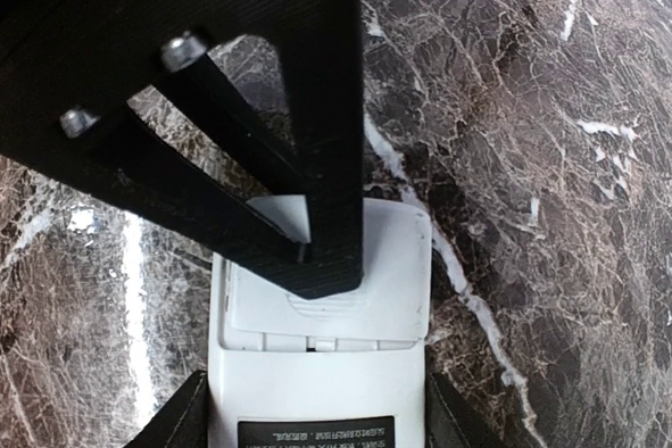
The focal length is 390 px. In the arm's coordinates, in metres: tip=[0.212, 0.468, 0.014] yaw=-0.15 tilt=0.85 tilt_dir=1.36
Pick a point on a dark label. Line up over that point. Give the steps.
Dark label: at (363, 444)
Spot straight below the gripper: (319, 393)
Gap right in the picture ≈ 0.009 m
Gap up in the picture ≈ -0.012 m
Picture right, in the arm's axes = (cos(yaw), sin(yaw)) = (cos(-0.15), sin(-0.15)) = (0.989, -0.149)
Picture up, in the arm's axes = (-sin(yaw), cos(yaw)) = (0.149, 0.989)
Move = gap right × picture right + gap up × picture up = 0.009 × (0.989, -0.149) + (-0.012) × (0.149, 0.989) = (0.007, -0.013) m
Goal = tip + move = (0.212, 0.468) + (0.007, -0.013) = (0.219, 0.455) m
Distance to move = √(0.007² + (-0.013)²) = 0.015 m
Lined up before the move (within 0.02 m)? 0.015 < 0.02, so yes
